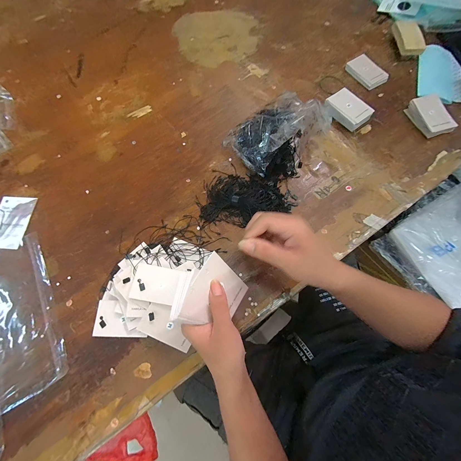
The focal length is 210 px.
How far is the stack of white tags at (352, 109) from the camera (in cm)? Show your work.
Edge pixels: (330, 95), (365, 123)
True span ≈ 9.0 cm
Span in pixels = √((365 - 330)² + (123 - 95)²) = 45 px
Distance = focal length · true span / span in pixels = 210 · 9.0 / 45 = 42.0 cm
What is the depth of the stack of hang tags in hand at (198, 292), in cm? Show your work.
Edge pixels: (172, 321), (232, 270)
True span ≈ 9.5 cm
Span in pixels = √((232 - 172)² + (321 - 270)²) = 79 px
Distance = focal length · true span / span in pixels = 210 · 9.5 / 79 = 25.3 cm
